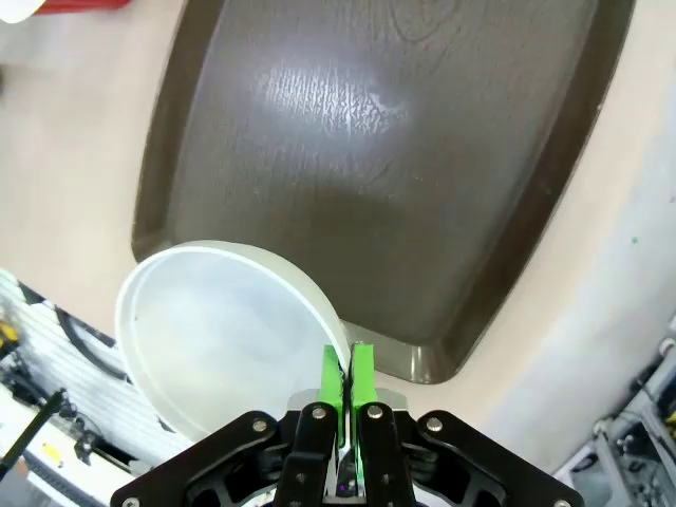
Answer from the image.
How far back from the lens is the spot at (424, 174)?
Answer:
25.6 cm from the camera.
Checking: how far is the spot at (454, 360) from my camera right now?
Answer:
I'd say 29.0 cm.
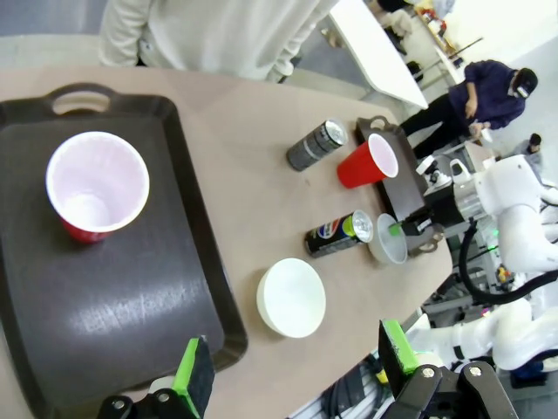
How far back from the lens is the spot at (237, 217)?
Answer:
47.6 cm from the camera.
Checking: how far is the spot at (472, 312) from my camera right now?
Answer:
I'd say 246.3 cm.
